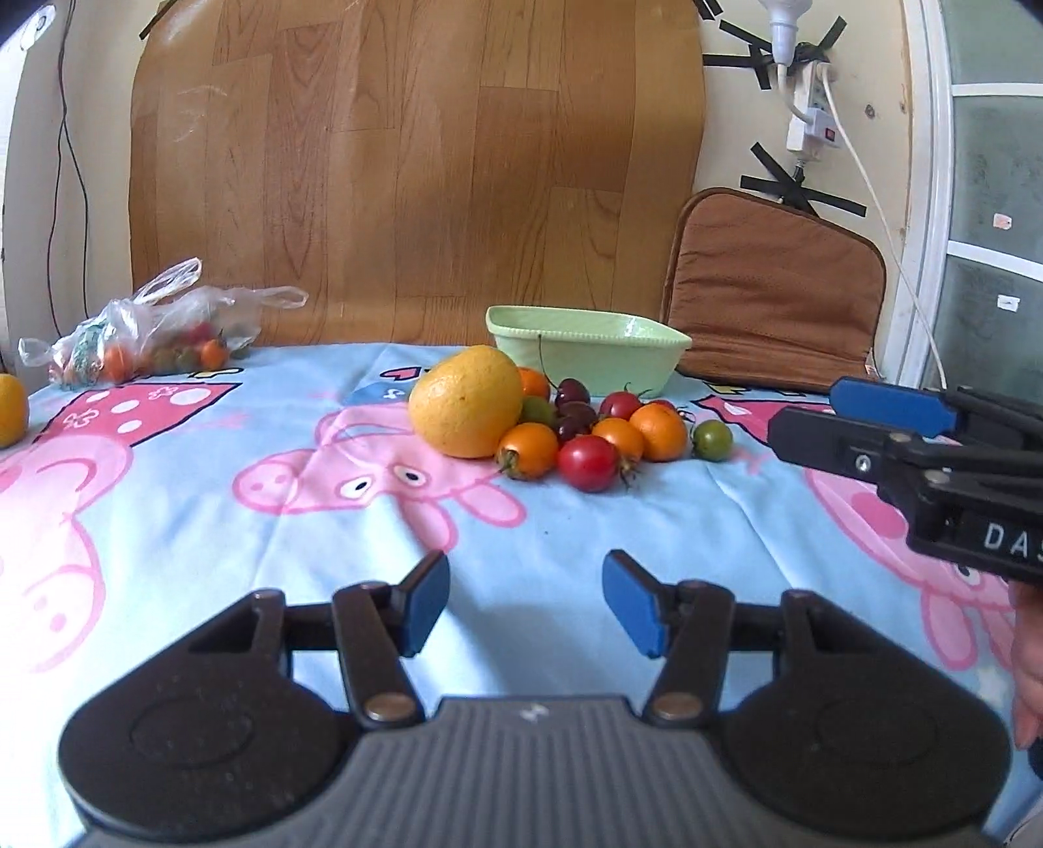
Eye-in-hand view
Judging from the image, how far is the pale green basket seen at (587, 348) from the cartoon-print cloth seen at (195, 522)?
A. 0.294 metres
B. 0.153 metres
A.
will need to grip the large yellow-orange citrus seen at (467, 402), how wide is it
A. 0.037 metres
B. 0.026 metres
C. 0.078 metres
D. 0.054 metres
D.
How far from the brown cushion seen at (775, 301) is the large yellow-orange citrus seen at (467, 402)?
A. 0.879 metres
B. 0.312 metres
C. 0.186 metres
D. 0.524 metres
D.
